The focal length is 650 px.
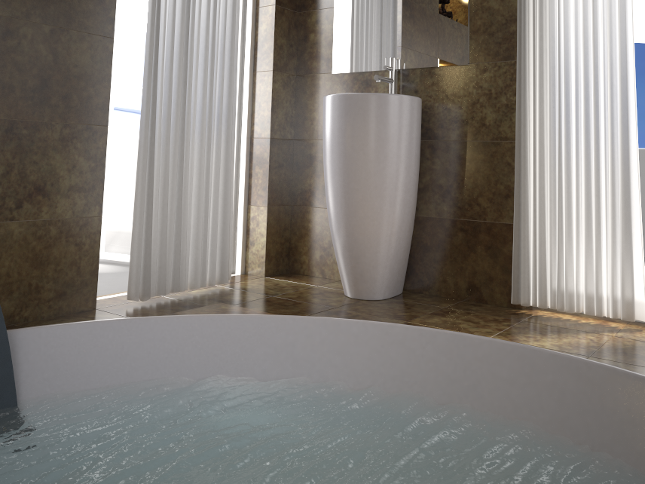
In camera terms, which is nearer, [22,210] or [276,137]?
[22,210]

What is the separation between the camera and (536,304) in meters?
2.81

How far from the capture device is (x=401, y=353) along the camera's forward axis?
163 centimetres

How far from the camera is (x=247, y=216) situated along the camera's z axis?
3.51 meters

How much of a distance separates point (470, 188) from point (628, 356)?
3.27ft

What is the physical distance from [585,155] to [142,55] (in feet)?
8.24

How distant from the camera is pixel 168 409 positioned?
1435mm

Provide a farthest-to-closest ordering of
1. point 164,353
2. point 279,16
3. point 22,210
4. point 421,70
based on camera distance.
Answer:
point 279,16, point 421,70, point 22,210, point 164,353

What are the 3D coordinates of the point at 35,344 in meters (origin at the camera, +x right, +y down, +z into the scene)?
(-0.63, 0.22, 1.52)

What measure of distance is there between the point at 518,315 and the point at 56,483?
6.73 feet

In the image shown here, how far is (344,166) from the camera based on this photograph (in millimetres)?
2843

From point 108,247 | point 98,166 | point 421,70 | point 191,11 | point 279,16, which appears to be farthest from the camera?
point 108,247

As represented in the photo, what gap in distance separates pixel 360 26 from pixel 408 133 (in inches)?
29.9

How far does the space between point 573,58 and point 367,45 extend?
104cm

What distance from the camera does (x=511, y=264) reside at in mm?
2907

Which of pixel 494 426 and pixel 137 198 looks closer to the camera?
pixel 494 426

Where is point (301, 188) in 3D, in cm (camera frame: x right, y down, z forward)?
(-11, -29, 354)

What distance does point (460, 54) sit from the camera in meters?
2.93

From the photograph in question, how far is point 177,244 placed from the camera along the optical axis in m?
2.88

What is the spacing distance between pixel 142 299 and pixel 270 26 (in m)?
1.54

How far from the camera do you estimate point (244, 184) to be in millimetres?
3474

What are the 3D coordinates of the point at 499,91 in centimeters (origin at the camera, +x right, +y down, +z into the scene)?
(80, -66, 284)

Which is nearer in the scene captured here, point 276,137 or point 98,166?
point 98,166
